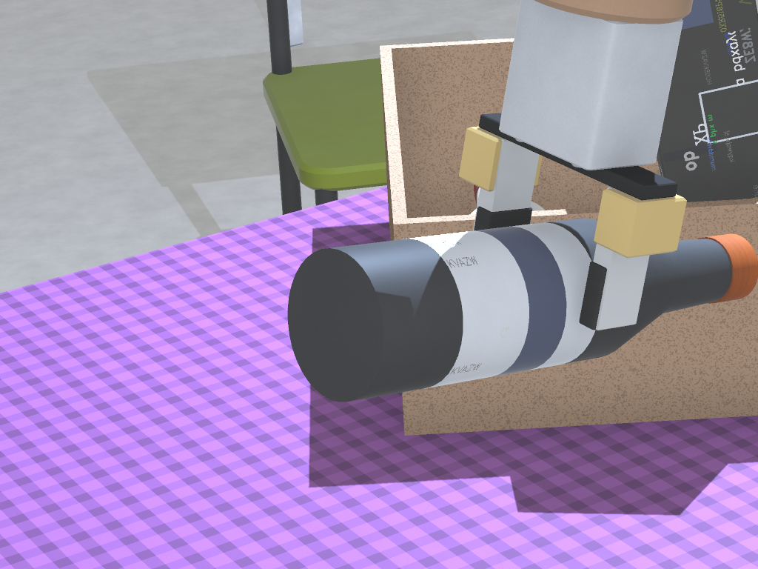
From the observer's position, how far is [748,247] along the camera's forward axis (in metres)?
0.976

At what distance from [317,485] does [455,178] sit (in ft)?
1.164

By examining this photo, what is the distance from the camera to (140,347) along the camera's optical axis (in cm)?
126.3

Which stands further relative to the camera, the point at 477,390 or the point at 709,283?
the point at 477,390

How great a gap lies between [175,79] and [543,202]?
312.1 cm

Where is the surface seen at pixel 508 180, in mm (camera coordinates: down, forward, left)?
(-44, 921, -55)

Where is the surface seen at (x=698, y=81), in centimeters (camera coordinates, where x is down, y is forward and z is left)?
(-10.2, 109.7, -16.1)

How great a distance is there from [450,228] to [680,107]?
13.2cm

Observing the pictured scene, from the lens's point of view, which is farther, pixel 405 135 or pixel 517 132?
pixel 405 135

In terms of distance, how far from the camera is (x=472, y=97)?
1381 millimetres

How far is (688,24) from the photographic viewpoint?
108.0 centimetres

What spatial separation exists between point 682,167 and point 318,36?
3.605 m

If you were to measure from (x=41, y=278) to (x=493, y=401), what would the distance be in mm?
2482

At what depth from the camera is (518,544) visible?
1.038 meters

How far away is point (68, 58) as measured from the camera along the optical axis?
182.39 inches

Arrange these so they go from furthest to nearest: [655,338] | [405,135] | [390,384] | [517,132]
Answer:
1. [405,135]
2. [655,338]
3. [517,132]
4. [390,384]

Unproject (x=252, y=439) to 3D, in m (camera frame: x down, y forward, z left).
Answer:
(0.082, 1.151, 0.067)

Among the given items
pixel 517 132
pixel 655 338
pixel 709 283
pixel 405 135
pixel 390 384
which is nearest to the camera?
pixel 390 384

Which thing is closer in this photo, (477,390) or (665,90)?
(665,90)

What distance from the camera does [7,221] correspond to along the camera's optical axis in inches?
149.01

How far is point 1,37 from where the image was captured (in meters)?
4.804

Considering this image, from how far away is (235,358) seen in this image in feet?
4.078

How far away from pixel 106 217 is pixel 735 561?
2.849m
